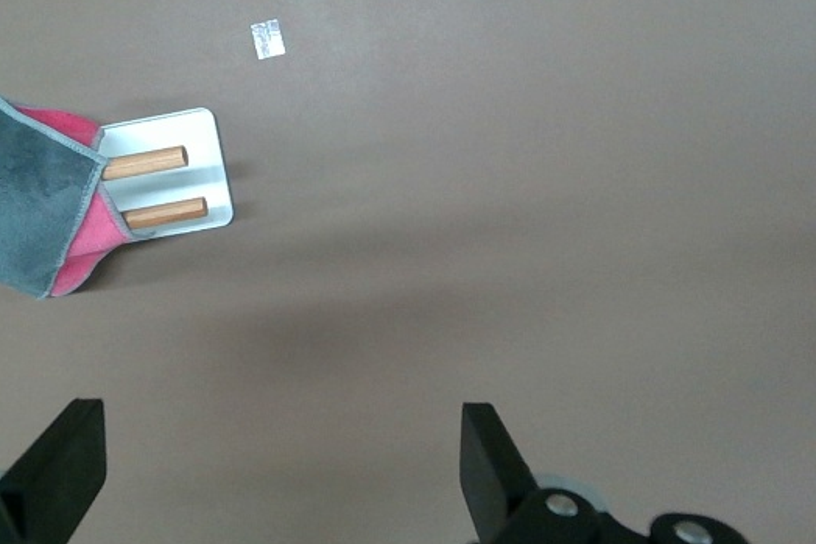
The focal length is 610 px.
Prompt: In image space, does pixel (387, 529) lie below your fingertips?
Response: yes

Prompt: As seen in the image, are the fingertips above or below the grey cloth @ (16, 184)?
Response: below

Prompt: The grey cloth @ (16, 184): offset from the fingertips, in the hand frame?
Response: left 202 mm, up 40 mm and forward 253 mm

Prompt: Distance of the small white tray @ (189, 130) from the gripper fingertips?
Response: around 399 mm

